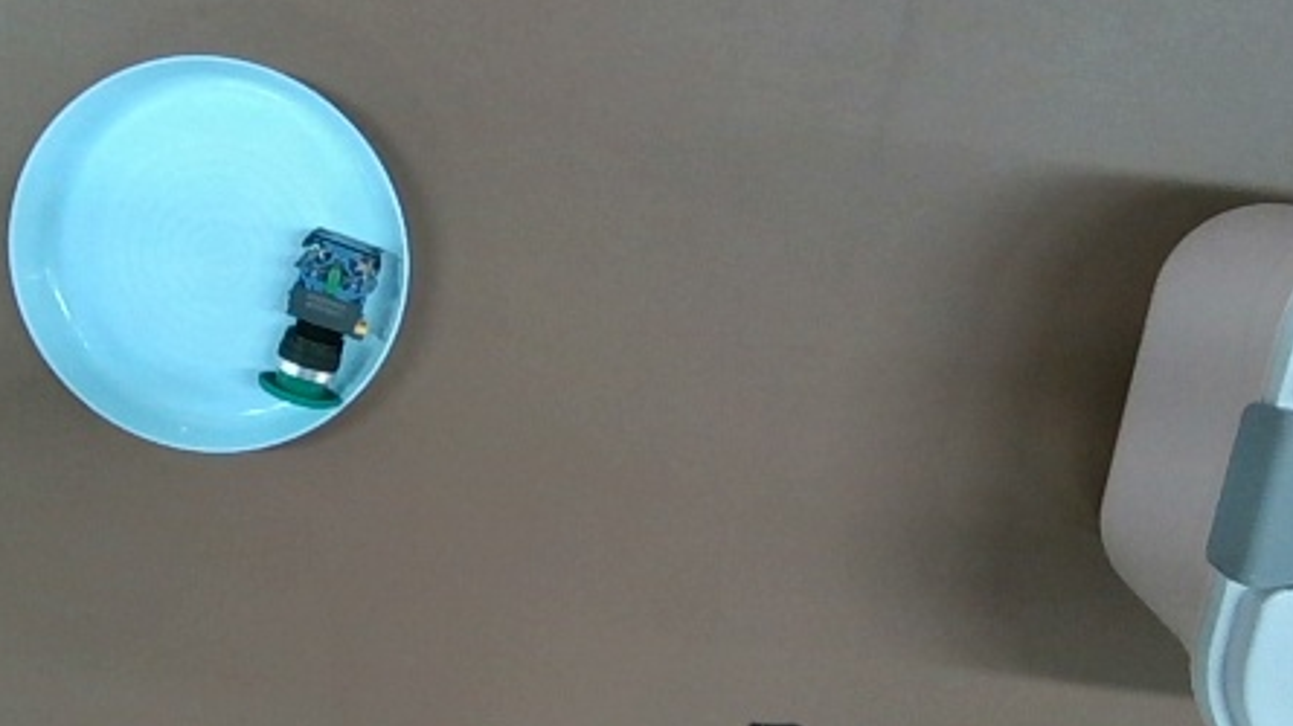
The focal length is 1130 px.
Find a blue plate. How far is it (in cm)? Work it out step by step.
Pixel: (152, 257)
Edge pixels: (10, 254), (411, 254)
Span in the image = 411 - 10 = 401 px
True span ≈ 18.4 cm
Depth = focal length · true span / span in the image = 1130 · 18.4 / 401 = 51.9 cm
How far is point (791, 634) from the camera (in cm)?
56.5
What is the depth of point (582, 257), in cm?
52.6
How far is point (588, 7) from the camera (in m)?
0.502
